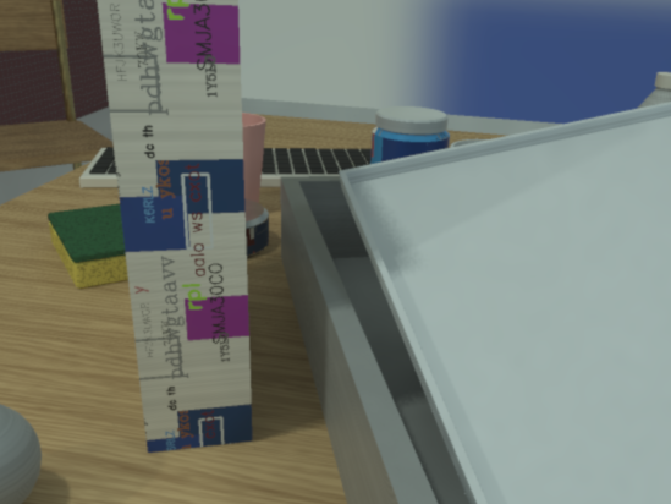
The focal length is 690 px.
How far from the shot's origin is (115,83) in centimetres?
30.0

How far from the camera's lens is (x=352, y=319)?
0.361 metres

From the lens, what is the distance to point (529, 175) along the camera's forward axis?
44.3 cm

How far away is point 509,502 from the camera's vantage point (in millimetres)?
254

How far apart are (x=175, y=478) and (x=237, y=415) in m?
0.045

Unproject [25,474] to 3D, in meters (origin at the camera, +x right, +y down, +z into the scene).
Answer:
(-0.138, 0.099, 0.314)

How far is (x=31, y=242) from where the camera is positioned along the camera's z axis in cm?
64.3

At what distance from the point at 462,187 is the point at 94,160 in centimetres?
54.9

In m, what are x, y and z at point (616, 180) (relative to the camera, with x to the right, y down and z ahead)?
(0.176, -0.045, 0.424)

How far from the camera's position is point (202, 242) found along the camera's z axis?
334 mm

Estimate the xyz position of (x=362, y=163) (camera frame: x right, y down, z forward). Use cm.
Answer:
(3.4, -11.0, 86.4)

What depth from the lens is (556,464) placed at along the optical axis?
0.264 m

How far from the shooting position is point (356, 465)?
1.023ft

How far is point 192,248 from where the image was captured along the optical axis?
0.334 meters
